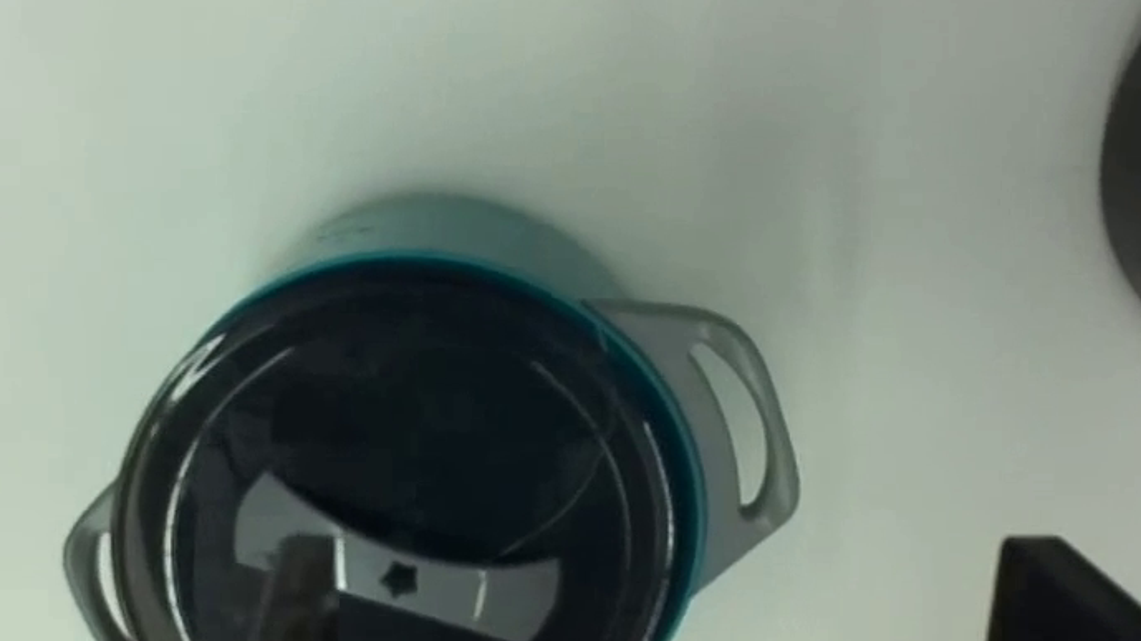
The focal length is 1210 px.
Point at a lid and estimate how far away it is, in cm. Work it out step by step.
Location: (408, 411)
Edges: (152, 407), (673, 588)
Span in pixels = √((673 - 152)² + (588 - 407)²) = 552 px
Actual span ≈ 10.8 cm
Depth = focal length × actual span / span in pixels = 1210 × 10.8 / 552 = 23.7 cm
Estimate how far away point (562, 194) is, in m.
0.30
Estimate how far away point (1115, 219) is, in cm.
28.5
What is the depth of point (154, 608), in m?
0.24
